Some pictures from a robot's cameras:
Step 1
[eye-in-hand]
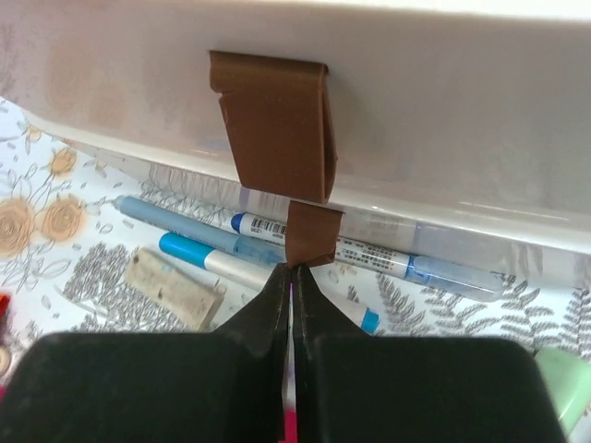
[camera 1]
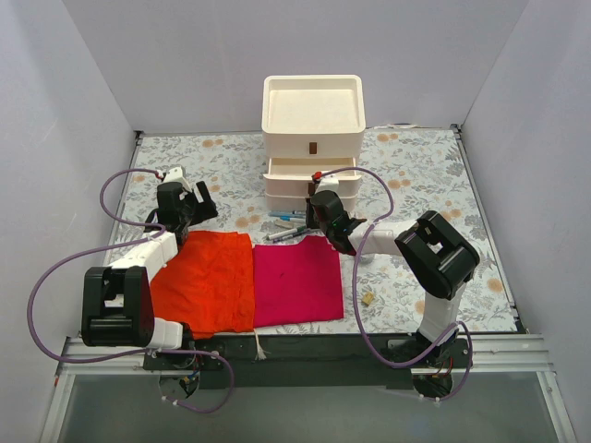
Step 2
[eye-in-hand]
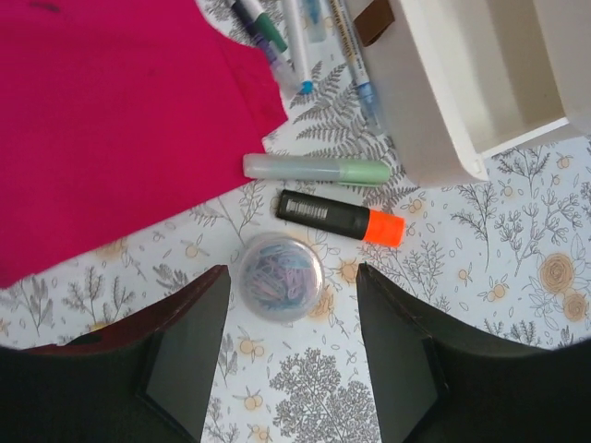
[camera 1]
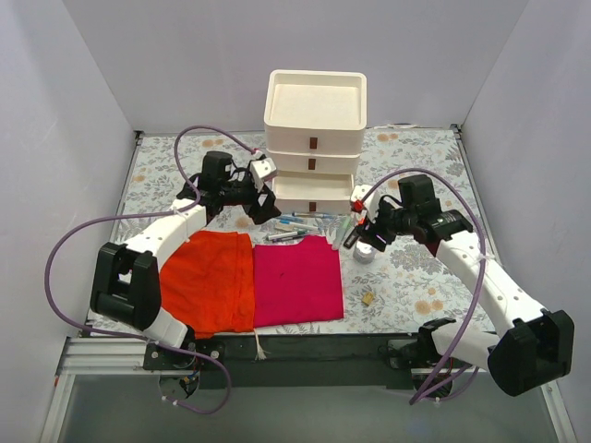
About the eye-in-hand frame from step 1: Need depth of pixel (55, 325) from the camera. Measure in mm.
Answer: 213 mm or so.
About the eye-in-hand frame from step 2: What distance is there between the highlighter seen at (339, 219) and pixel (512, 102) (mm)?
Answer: 198 mm or so.
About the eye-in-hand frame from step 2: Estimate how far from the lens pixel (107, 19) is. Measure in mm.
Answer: Looks like 251 mm.
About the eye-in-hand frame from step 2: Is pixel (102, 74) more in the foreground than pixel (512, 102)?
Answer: Yes.
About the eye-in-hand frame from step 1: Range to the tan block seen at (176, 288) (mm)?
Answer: Somewhere near 191 mm.
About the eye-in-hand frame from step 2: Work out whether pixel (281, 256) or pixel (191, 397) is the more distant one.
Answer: I think pixel (281, 256).
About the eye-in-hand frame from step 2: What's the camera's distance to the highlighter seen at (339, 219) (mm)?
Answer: 291 mm or so.
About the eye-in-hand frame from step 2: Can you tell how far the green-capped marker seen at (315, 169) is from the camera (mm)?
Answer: Looks like 276 mm.
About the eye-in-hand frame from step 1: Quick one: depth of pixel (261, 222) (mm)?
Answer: Looks like 187 mm.
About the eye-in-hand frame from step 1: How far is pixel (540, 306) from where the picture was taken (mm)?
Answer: That's 165 mm.
